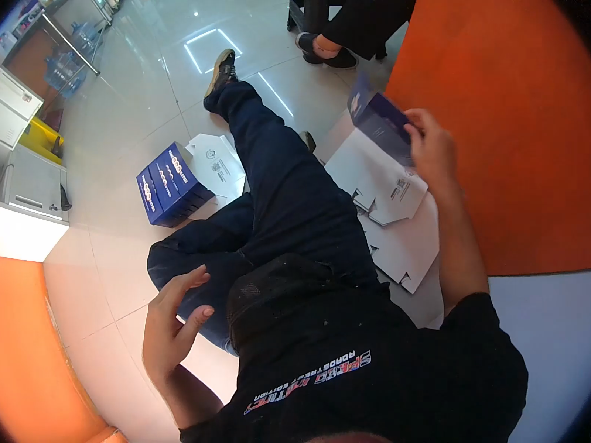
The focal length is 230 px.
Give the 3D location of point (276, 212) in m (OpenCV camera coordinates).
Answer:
(-0.038, -0.017, 0.441)

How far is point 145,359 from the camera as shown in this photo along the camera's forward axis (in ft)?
0.705

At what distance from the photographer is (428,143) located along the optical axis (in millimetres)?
289

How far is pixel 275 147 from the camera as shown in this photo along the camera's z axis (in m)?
0.459

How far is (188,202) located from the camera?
59.0 cm

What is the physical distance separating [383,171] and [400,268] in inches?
11.42

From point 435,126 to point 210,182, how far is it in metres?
0.621

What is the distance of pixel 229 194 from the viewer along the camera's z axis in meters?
0.657

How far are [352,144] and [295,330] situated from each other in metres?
0.557

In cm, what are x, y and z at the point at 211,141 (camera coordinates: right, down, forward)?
(-27.9, -26.9, 68.8)

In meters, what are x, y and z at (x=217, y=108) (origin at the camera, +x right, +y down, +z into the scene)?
(-0.242, -0.360, 0.622)

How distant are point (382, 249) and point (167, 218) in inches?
23.76

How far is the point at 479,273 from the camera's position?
258mm

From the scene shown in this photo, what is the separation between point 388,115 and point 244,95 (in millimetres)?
453

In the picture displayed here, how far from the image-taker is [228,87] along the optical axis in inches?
24.55

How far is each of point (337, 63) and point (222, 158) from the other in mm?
599

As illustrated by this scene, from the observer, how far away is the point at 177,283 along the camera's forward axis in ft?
0.814

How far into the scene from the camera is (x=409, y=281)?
57.2 cm
